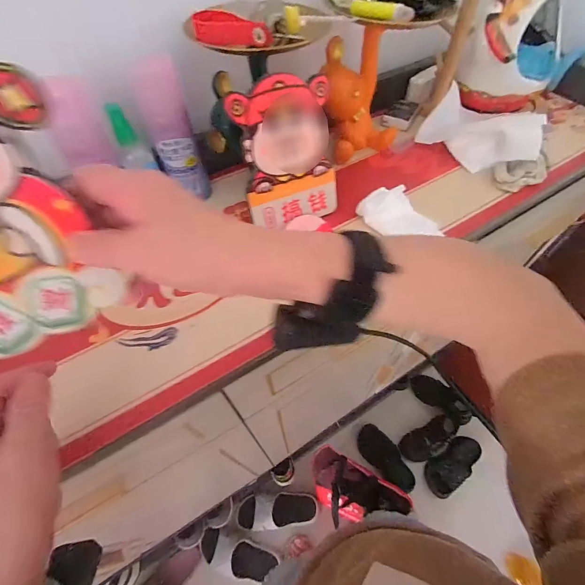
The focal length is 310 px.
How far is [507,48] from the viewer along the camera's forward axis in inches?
18.03

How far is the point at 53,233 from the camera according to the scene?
0.17 m

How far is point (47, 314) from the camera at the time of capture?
191 millimetres

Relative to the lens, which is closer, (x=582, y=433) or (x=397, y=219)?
(x=582, y=433)

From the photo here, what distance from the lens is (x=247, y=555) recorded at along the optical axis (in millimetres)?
1002

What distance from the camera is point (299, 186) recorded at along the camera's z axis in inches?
15.43

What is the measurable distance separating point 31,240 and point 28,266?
0.02 metres

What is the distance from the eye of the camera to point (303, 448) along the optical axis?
1056 millimetres

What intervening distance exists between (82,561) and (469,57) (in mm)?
778

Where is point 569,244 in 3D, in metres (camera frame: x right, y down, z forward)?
(1.304, -0.224, 1.457)

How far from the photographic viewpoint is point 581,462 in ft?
0.54

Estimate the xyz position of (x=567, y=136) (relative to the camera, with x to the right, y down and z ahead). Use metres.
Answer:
(0.459, -0.260, 0.517)

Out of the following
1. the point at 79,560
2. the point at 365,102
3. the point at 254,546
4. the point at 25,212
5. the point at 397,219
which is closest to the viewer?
the point at 25,212

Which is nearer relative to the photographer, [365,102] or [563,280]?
[365,102]

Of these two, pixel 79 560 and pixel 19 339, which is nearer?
pixel 19 339

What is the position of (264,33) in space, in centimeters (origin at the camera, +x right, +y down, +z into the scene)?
(-2.8, -26.4, 31.6)

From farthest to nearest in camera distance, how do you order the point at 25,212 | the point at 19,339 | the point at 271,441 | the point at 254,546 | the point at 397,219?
the point at 254,546 > the point at 271,441 > the point at 397,219 > the point at 19,339 > the point at 25,212

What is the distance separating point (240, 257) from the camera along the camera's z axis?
175mm

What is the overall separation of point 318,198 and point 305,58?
0.23 meters

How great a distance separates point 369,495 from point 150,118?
3.514 ft

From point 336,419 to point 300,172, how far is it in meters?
0.87

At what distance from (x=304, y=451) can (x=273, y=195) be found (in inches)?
37.20

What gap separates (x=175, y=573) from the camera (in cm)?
99.0
